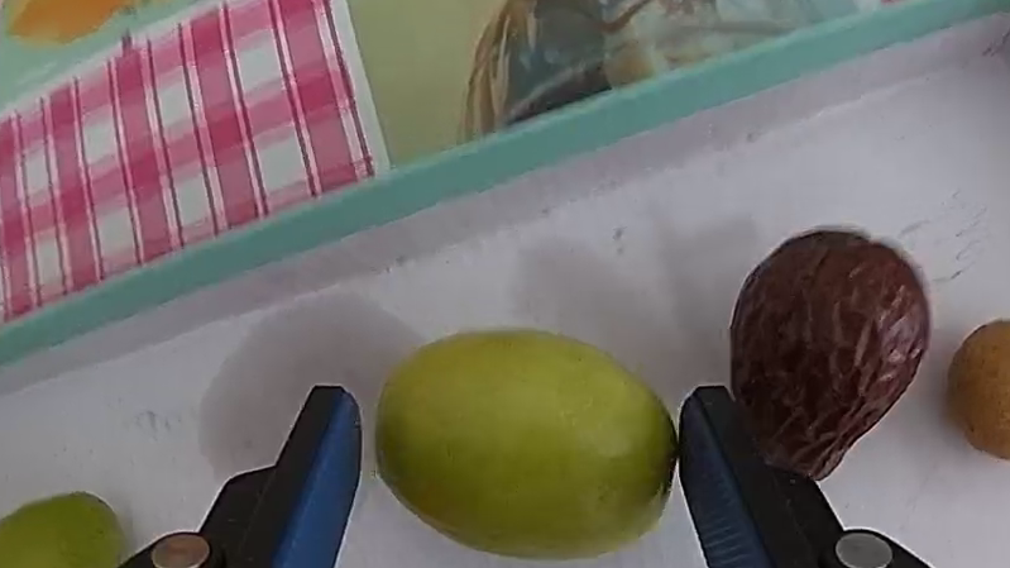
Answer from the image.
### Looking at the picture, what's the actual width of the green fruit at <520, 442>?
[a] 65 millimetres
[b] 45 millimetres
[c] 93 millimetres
[b]

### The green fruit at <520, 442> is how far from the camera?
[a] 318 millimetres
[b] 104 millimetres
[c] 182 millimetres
[b]

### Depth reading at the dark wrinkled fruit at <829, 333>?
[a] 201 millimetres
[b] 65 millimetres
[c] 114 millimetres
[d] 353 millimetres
[c]

